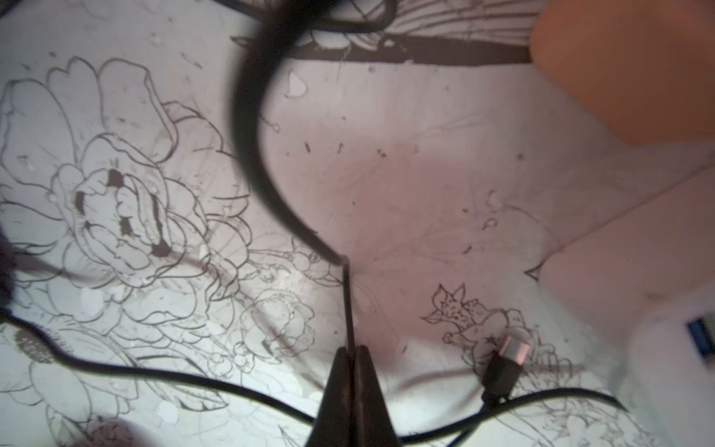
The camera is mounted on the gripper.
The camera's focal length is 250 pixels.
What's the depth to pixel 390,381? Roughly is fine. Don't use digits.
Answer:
ninety-nine millimetres
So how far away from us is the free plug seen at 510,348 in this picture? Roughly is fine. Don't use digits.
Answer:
ninety millimetres
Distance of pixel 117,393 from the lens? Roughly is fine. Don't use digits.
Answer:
one hundred sixteen millimetres
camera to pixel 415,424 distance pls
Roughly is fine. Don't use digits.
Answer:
one hundred two millimetres
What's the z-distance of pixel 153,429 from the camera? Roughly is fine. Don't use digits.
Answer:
one hundred nineteen millimetres
